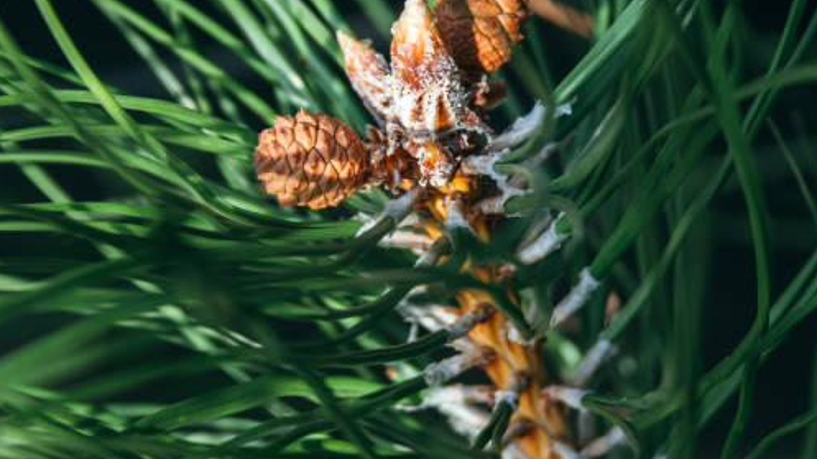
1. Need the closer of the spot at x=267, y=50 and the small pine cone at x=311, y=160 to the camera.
The small pine cone at x=311, y=160.
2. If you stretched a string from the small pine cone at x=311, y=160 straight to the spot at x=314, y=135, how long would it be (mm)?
4 mm.
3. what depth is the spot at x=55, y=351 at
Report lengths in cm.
13.9 cm.
